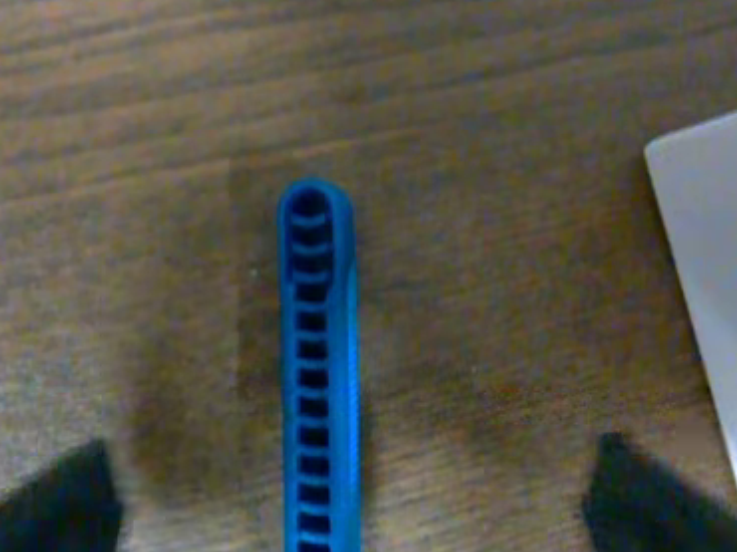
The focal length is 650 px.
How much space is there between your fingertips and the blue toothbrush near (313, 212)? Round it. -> Close to 4 centimetres.
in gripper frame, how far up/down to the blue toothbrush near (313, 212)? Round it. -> Shift 3 centimetres up.
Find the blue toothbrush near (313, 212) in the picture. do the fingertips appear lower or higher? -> In the picture, the fingertips appear lower than the blue toothbrush near (313, 212).
